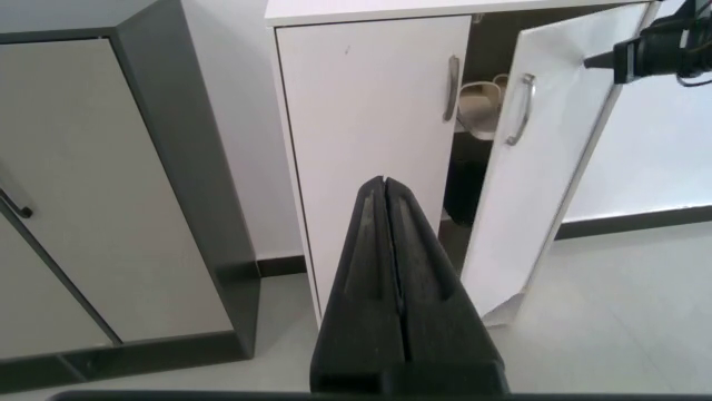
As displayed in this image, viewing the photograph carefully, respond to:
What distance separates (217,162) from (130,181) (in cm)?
22.8

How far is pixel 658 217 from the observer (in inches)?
42.27

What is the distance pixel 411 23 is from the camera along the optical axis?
420mm

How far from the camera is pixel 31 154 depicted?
1.490 feet

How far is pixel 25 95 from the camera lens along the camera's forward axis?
41.1 cm

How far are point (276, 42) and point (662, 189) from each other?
115.6 centimetres

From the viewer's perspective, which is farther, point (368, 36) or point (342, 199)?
point (342, 199)

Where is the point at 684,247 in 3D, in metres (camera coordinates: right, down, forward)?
(0.939, 0.117, 1.016)

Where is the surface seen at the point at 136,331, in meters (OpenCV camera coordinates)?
(-0.431, 0.245, 0.703)

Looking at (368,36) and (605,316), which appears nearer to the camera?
(368,36)

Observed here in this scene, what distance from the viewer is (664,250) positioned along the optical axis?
39.82 inches

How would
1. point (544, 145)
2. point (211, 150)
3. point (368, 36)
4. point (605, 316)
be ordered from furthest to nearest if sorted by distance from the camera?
point (605, 316), point (211, 150), point (544, 145), point (368, 36)

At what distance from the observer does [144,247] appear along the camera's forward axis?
1.885 feet

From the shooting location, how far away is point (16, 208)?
49.4 cm

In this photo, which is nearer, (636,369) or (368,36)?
(368,36)

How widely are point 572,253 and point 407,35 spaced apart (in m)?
0.864

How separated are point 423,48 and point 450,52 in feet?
0.117

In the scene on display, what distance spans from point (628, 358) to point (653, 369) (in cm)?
5.1

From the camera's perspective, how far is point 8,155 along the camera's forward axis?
1.481ft

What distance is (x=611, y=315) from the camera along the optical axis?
0.885 m

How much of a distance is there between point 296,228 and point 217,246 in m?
0.281

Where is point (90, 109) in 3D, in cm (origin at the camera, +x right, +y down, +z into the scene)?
(-32.0, -11.7, 43.0)

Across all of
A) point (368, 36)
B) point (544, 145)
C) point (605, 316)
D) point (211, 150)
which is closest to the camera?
point (368, 36)
